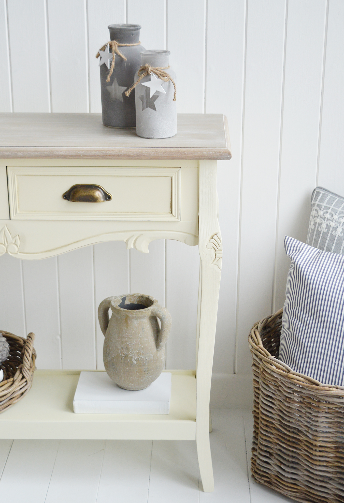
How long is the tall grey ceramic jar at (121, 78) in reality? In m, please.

0.23 metres

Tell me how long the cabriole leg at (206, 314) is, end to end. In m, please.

0.74 metres

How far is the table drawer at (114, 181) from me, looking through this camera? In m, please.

1.60 metres

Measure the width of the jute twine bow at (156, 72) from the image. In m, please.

0.10 metres

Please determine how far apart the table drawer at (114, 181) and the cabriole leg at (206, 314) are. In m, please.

0.37 metres

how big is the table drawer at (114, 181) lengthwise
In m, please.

0.37 metres

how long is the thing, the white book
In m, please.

0.23 metres

